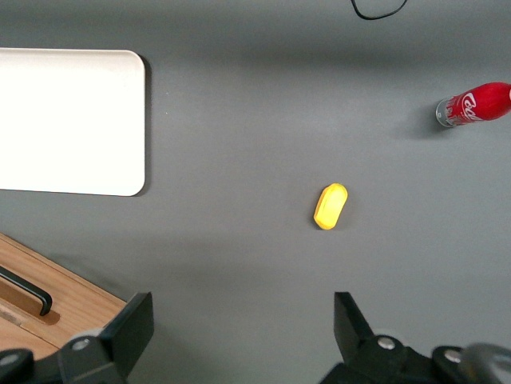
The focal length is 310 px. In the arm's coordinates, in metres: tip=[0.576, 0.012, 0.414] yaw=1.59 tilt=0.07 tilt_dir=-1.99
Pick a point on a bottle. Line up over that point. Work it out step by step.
Bottle: pixel (485, 103)
Where the gripper would land: (270, 199)
Gap right in the picture ≈ 0.299 m
Gap up in the picture ≈ 0.140 m
Picture right, in the arm's axes = (cos(yaw), sin(yaw)) = (cos(1.59), sin(1.59)) = (-0.019, 1.000)
Picture up, in the arm's axes = (-sin(yaw), cos(yaw)) = (-1.000, -0.019)
Move = gap right × picture right + gap up × picture up = 0.299 × (-0.019, 1.000) + 0.140 × (-1.000, -0.019) = (-0.146, 0.296) m
Goal = tip + move = (0.576, 0.012) + (-0.146, 0.296) = (0.430, 0.308) m
Length of the move = √((-0.146)² + 0.296²) = 0.330 m
Lined up to begin with (within 0.02 m)? 0.330 ≥ 0.02, so no
